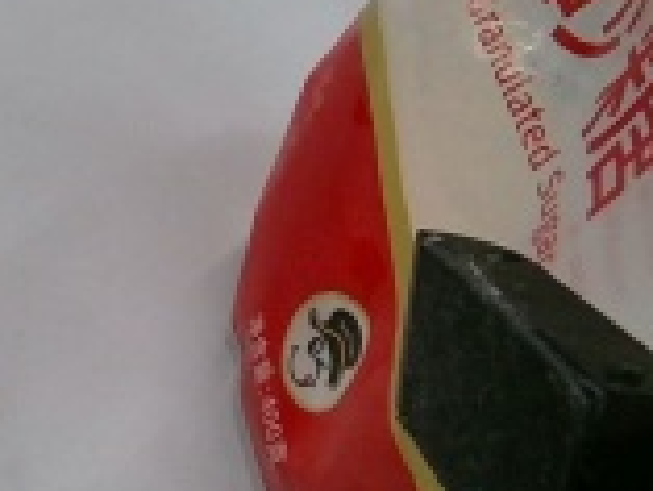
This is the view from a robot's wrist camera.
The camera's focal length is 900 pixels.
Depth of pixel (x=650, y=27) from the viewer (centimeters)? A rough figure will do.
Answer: Around 13 centimeters
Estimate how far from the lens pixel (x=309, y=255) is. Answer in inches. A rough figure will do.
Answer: Around 7 inches
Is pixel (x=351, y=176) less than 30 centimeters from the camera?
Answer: Yes
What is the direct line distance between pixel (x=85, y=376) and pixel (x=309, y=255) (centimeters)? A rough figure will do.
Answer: Around 6 centimeters
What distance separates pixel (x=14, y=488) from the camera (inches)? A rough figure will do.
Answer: Around 7 inches
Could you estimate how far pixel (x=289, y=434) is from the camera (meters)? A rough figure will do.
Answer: Around 0.17 meters
